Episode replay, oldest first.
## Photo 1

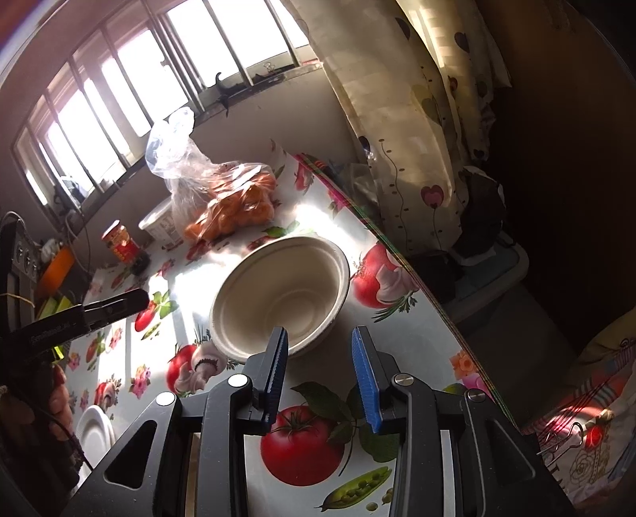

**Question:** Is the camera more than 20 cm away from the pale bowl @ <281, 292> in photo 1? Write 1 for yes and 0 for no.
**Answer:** 1

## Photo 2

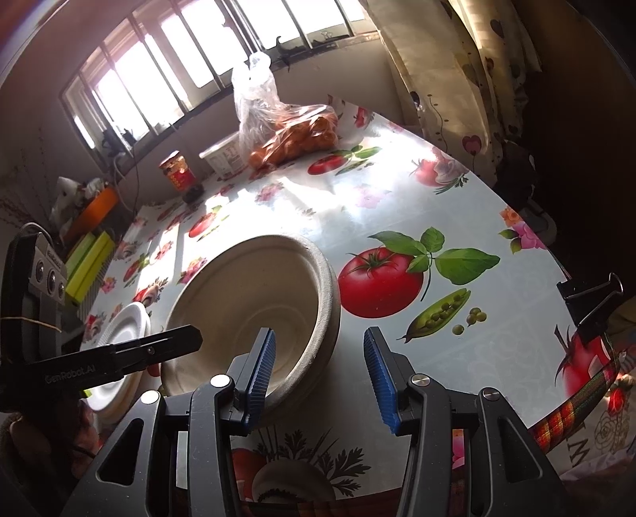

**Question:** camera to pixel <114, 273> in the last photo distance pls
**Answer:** Roughly 48.7 cm.

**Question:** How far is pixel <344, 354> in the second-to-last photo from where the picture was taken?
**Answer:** I'd say 19.2 cm.

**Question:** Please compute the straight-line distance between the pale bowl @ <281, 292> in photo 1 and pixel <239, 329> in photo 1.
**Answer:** About 6.0 cm, straight-line.

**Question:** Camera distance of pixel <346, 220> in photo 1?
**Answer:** Estimated at 28.2 cm.

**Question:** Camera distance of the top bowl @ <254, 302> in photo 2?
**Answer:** About 18.7 cm.

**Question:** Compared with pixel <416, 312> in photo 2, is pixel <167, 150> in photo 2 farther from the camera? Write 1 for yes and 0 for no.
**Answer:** 1

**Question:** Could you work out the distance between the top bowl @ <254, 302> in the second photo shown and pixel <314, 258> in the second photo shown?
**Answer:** It comes to 7.7 cm.

